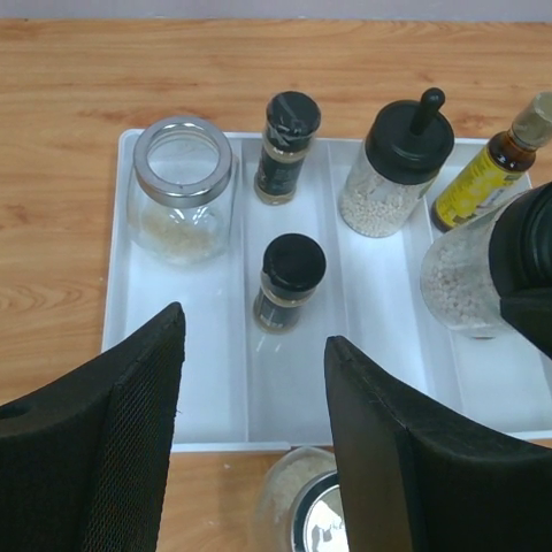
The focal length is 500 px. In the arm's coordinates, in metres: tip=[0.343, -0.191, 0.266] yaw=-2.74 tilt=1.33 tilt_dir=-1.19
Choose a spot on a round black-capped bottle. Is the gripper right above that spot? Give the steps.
Round black-capped bottle: at (291, 108)
Going straight down, the gripper lands at: (227, 444)
Gap right in the picture ≈ 0.035 m
Gap up in the picture ≈ 0.228 m
Picture right, in the arm's axes = (cos(yaw), sin(yaw)) = (cos(-2.74), sin(-2.74)) = (-0.920, -0.391)
Picture up, in the arm's axes = (-sin(yaw), cos(yaw)) = (0.391, -0.920)
Move = gap right * picture right + gap up * picture up = 0.035 * (-0.920, -0.391) + 0.228 * (0.391, -0.920) = (0.057, -0.223) m
New position = tip + move = (0.343, -0.191) + (0.057, -0.223) = (0.400, -0.414) m
Length of the move = sqrt(0.057^2 + (-0.223)^2) = 0.230 m
Lined up (within 0.02 m)? 0.230 >= 0.02, so no
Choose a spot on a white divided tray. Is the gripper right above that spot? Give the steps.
White divided tray: at (251, 396)
Going straight down, the gripper lands at: (227, 444)
Gap right in the picture ≈ 0.019 m
Gap up in the picture ≈ 0.042 m
Picture right, in the arm's axes = (cos(yaw), sin(yaw)) = (cos(-2.74), sin(-2.74)) = (-0.920, -0.391)
Picture up, in the arm's axes = (-sin(yaw), cos(yaw)) = (0.391, -0.920)
Move = gap right * picture right + gap up * picture up = 0.019 * (-0.920, -0.391) + 0.042 * (0.391, -0.920) = (-0.001, -0.046) m
New position = tip + move = (0.343, -0.191) + (-0.001, -0.046) = (0.342, -0.237) m
Length of the move = sqrt((-0.001)^2 + (-0.046)^2) = 0.046 m
Lined up (within 0.02 m)? 0.046 >= 0.02, so no
